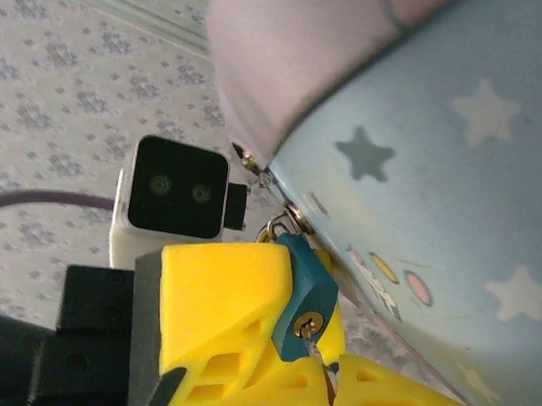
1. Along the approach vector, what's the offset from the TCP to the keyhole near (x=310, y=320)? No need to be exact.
Approx. 0.01 m.
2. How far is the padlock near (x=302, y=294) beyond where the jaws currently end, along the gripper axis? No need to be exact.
Approx. 0.01 m.
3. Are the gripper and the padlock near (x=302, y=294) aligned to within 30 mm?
Yes.
